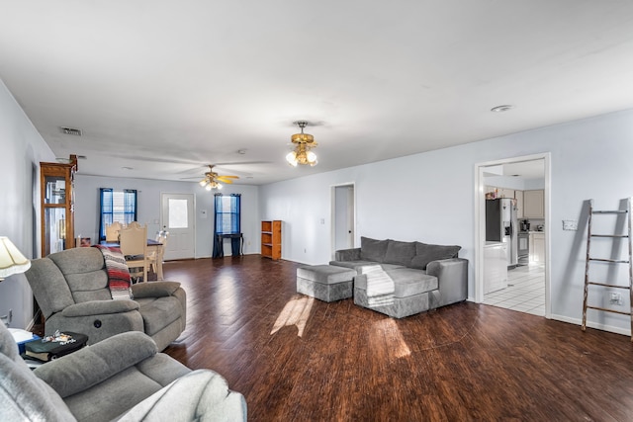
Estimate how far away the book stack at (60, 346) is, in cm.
195.0
